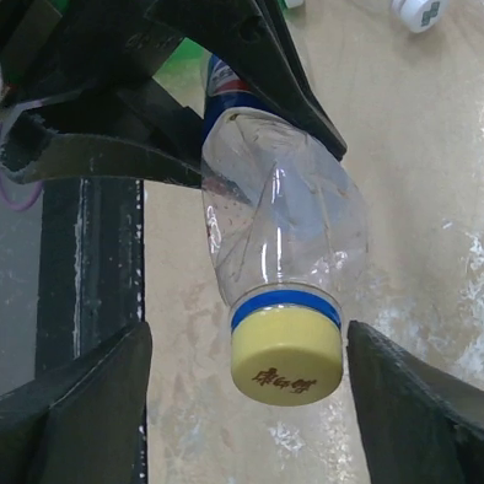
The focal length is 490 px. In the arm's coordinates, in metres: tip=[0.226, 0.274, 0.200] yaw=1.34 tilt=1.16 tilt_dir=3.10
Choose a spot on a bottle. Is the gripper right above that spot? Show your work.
Bottle: pixel (285, 209)
Going straight down, the gripper lands at: (248, 333)
Error right in the image ≈ 0.018 m
Error up in the image ≈ 0.033 m
Image right, in the arm's axes = (cos(yaw), sin(yaw)) = (cos(1.34), sin(1.34)) = (0.229, 0.973)
Image up, in the arm's axes = (-sin(yaw), cos(yaw)) = (-0.973, 0.229)
Move = error right × image right + error up × image up = 0.018 × (0.229, 0.973) + 0.033 × (-0.973, 0.229) = (-0.028, 0.025) m
Goal = tip + move = (0.226, 0.274) + (-0.028, 0.025) = (0.198, 0.299) m
Length of the move = √((-0.028)² + 0.025²) = 0.038 m
Lined up (within 0.02 m)? 0.038 ≥ 0.02, so no
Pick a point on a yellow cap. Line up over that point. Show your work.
Yellow cap: pixel (288, 360)
Going straight down, the gripper lands at: (248, 333)
Error right in the image ≈ 0.021 m
Error up in the image ≈ -0.010 m
Image right, in the arm's axes = (cos(yaw), sin(yaw)) = (cos(1.34), sin(1.34)) = (0.229, 0.973)
Image up, in the arm's axes = (-sin(yaw), cos(yaw)) = (-0.973, 0.229)
Move = error right × image right + error up × image up = 0.021 × (0.229, 0.973) + (-0.010) × (-0.973, 0.229) = (0.015, 0.018) m
Goal = tip + move = (0.226, 0.274) + (0.015, 0.018) = (0.241, 0.292) m
Length of the move = √(0.015² + 0.018²) = 0.023 m
Lined up to begin with (within 0.02 m)? 0.023 ≥ 0.02, so no
